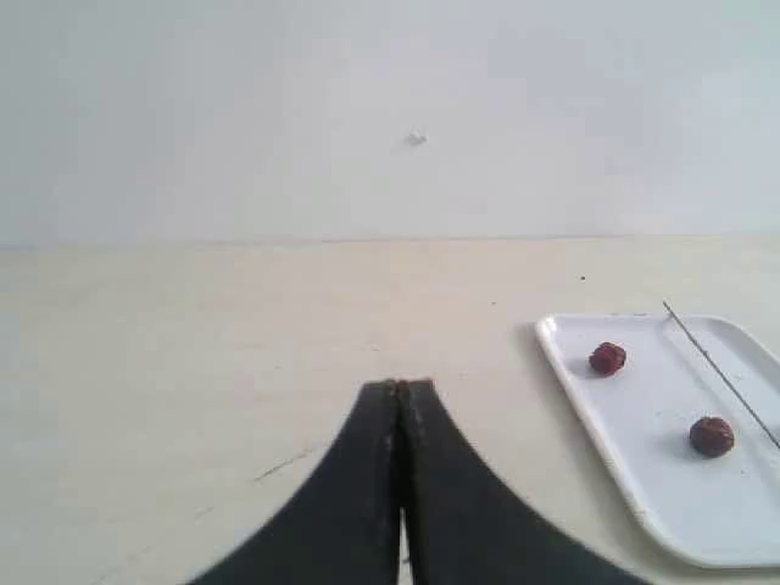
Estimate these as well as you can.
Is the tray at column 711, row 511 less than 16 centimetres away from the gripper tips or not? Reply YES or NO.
NO
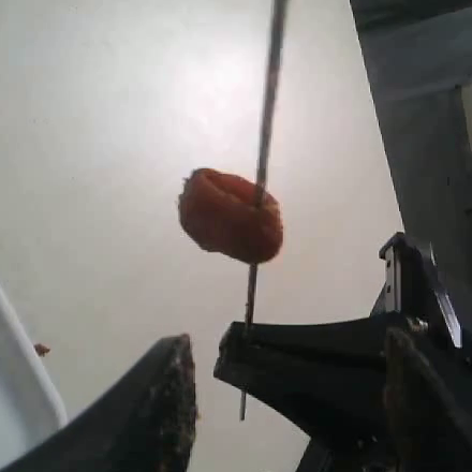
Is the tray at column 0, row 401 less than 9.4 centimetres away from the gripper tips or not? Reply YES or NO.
NO
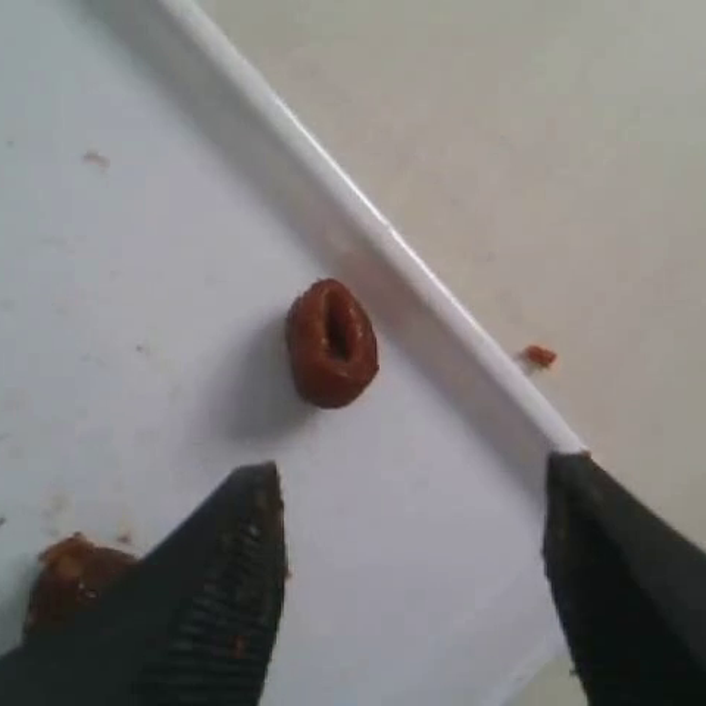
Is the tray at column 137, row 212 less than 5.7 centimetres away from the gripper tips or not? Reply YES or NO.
NO
